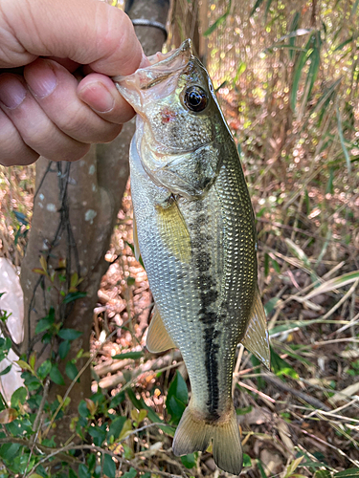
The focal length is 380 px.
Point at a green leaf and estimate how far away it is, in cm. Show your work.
Location: (343, 141)
Edge pixels: (337, 106), (349, 172)
Apparent size = √((349 − 337)² + (172 − 106)²) = 67 px
True size ≈ 8.0 cm
Distance = focal length × true size / apparent size = 380 × 8.0 / 67 = 45.4 cm
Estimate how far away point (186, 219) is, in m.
0.245
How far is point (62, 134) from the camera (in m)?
0.258
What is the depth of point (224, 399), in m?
0.268
